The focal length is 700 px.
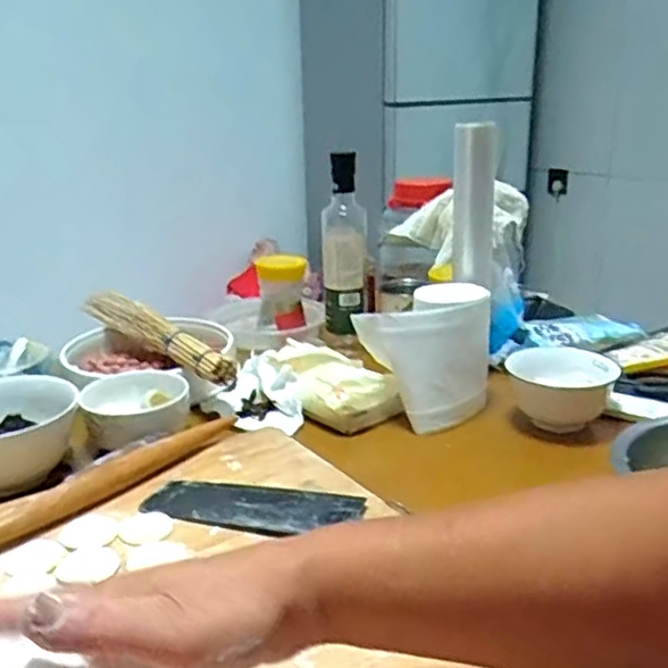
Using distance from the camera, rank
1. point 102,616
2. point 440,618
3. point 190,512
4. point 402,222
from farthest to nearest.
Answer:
point 402,222
point 190,512
point 440,618
point 102,616

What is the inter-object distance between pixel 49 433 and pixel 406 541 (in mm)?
473

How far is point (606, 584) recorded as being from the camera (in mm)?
298

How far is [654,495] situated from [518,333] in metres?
0.643

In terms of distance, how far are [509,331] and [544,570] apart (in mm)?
662

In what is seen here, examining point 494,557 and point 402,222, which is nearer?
point 494,557

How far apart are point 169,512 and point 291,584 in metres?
0.271

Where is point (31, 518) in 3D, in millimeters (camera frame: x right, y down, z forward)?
(-232, 141, 533)

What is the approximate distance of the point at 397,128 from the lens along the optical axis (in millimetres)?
2807

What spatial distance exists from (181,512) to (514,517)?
1.080 feet

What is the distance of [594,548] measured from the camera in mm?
303

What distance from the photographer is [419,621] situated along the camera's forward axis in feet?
1.061

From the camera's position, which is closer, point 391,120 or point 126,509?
point 126,509

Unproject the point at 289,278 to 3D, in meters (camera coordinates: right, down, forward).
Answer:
(-0.064, -0.079, 1.000)

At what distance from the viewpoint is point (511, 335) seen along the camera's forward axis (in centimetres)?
94.0

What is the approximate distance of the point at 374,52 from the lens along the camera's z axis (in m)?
2.541

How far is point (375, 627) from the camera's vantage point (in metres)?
0.330

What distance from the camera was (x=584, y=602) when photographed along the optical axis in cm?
29.8

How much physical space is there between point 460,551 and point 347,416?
0.428 metres

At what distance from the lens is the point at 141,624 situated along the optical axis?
0.961 ft

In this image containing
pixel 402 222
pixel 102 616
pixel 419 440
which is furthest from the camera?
pixel 402 222

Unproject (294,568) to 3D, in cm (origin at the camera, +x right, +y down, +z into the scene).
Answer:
(-1.8, 10.9, 32.3)

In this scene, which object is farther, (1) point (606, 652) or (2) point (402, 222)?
(2) point (402, 222)
